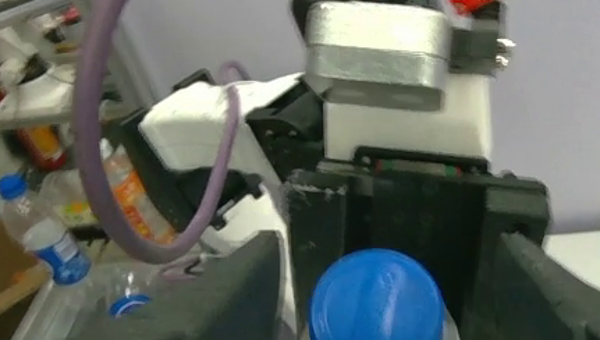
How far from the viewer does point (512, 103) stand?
0.698 metres

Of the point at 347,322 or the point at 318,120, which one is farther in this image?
the point at 318,120

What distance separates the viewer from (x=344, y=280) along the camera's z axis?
13.0 cm

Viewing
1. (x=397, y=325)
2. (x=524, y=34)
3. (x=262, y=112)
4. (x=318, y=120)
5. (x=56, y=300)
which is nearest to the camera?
(x=397, y=325)

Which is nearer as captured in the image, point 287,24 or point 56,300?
point 287,24

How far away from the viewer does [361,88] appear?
0.580 ft

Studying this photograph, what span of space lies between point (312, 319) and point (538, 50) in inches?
23.82

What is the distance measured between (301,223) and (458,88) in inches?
2.73

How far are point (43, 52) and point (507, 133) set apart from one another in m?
1.079

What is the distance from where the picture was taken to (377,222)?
21.4cm

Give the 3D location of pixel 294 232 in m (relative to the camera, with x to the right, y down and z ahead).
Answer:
(-0.001, 0.021, 0.210)

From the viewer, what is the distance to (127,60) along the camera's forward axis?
0.732m

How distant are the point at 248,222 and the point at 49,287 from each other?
528 mm

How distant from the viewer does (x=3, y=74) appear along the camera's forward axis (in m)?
1.383

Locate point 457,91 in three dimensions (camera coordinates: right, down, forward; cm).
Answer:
(5.2, -2.6, 19.2)

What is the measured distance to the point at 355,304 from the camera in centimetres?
12.6

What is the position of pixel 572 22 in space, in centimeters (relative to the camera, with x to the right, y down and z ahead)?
(29.7, -16.1, 61.9)

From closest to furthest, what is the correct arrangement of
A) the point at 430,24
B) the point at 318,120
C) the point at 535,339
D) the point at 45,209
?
the point at 535,339, the point at 430,24, the point at 318,120, the point at 45,209

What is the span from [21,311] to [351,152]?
1.113 metres

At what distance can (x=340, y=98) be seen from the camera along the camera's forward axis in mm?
186

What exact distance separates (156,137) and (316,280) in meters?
0.338

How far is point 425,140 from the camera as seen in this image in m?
0.206
